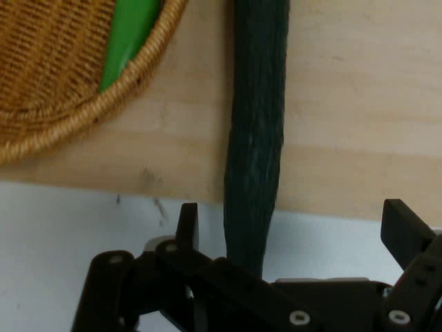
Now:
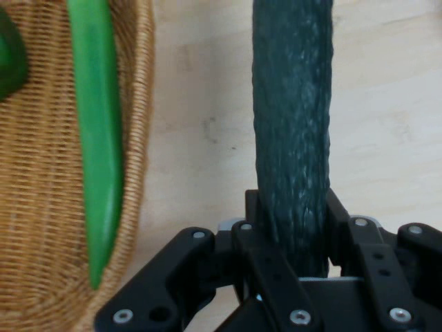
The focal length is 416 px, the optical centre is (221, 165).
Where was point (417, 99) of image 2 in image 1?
out of view
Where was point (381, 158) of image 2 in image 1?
[431, 67]
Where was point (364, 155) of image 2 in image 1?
[414, 59]
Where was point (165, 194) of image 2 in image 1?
[197, 41]
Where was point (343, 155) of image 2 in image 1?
[394, 53]
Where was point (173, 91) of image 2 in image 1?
out of view
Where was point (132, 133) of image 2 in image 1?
out of view
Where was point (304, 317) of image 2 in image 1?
on the gripper
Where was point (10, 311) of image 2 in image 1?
[2, 111]
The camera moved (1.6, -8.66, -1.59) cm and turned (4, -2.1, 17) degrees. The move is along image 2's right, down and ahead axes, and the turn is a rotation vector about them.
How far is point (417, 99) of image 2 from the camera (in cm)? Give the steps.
In image 1: out of view, so can't triangulate
Estimated depth ~ 32.3 cm
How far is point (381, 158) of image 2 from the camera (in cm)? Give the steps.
In image 1: (431, 67)
Lens distortion: small
Corrected for the turn = (431, 67) rotated by (-4, 2.1, -17) degrees = (412, 36)
Shift in y = 36 - 158 = -122 px
Pixels from centre = 36 - 165 = -129 px
Depth = (focal length * move down - pixels from centre * move ahead) / shift = (416 * (-8.66) - (-129) * (-1.59)) / (-122) = (-3602.56 - 205.11) / (-122) = -3807.67 / (-122) = 31.2 cm
